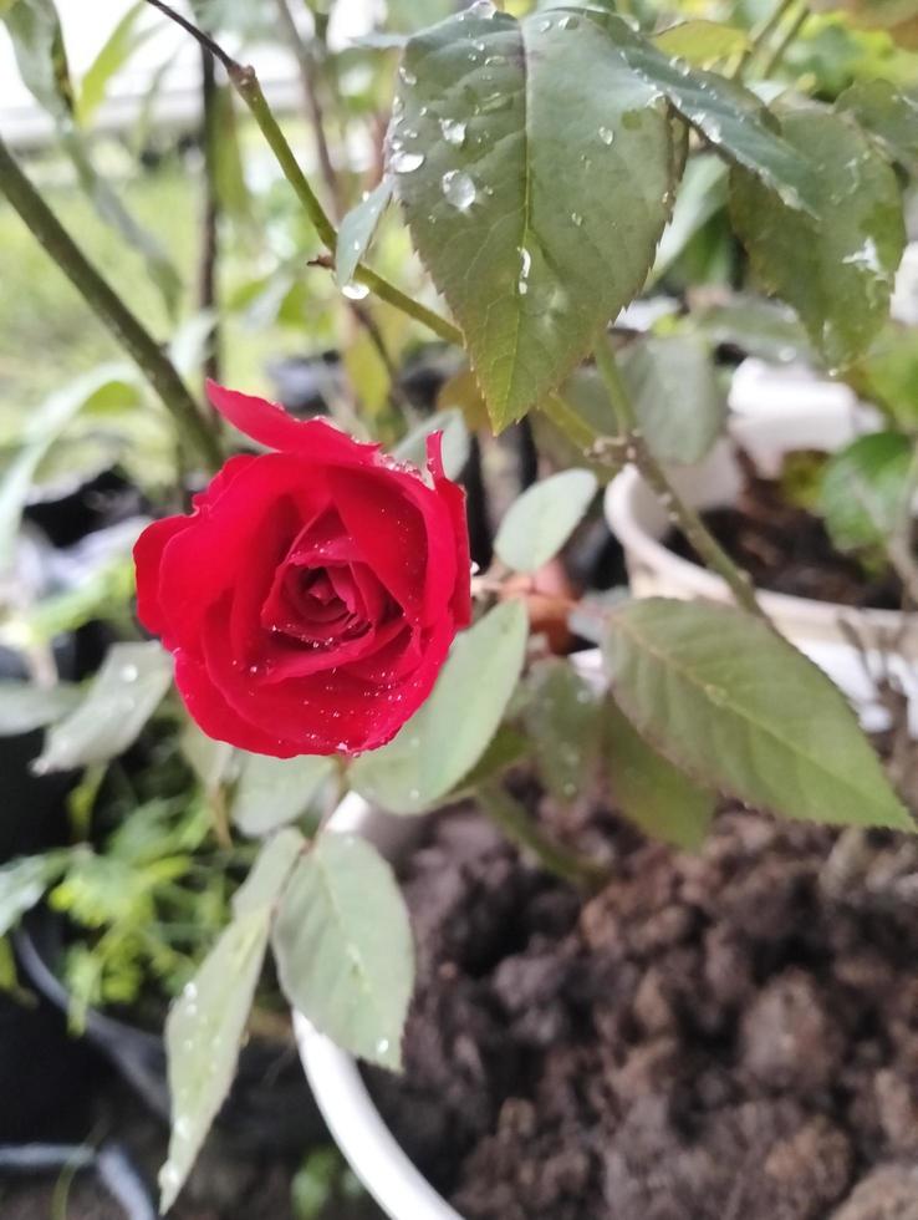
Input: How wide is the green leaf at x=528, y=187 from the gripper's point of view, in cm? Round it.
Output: about 4 centimeters
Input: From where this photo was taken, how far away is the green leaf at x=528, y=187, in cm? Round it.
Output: about 26 centimeters
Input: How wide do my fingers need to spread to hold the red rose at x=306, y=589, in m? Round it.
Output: about 0.05 meters
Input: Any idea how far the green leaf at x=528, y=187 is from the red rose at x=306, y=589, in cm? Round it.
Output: about 7 centimeters
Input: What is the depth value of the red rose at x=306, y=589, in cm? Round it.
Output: about 27 centimeters
